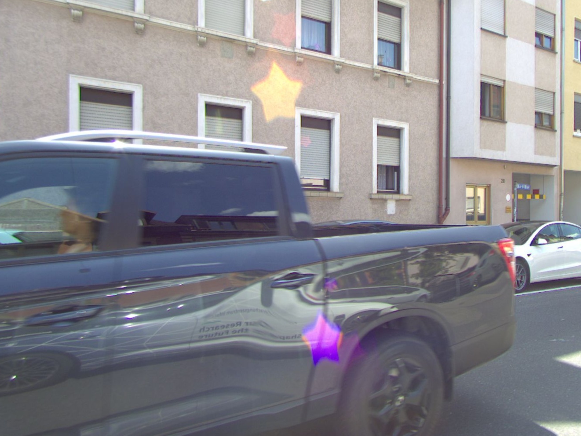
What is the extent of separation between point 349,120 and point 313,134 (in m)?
1.09

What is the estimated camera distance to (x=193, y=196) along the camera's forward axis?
2.47m

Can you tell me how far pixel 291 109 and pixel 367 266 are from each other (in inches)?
333

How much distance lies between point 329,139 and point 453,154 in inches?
170

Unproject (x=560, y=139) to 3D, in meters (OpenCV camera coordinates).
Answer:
(10.13, -2.83, 15.65)

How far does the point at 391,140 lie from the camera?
1220cm

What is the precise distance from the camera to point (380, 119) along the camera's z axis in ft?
38.6

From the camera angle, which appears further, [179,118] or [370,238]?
[179,118]

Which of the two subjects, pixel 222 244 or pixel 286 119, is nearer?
pixel 222 244

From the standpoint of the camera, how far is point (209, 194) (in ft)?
7.91

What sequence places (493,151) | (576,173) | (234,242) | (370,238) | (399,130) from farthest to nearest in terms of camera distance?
(576,173) > (493,151) > (399,130) > (370,238) > (234,242)

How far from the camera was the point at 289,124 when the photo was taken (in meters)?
10.5

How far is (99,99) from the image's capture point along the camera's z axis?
8716 mm

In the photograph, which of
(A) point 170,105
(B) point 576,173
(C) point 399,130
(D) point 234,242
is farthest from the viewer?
(B) point 576,173

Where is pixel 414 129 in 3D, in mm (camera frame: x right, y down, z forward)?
(3591, -2463, 12327)

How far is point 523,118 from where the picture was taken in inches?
545

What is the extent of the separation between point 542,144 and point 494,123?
2.59 m

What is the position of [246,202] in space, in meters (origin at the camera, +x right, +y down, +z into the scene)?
(-0.23, -0.08, 2.26)

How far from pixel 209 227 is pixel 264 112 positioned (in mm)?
7994

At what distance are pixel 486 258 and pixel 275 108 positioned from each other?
806cm

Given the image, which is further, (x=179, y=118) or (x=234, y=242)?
(x=179, y=118)

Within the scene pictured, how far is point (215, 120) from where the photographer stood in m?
9.85

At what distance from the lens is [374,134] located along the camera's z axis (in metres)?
11.8
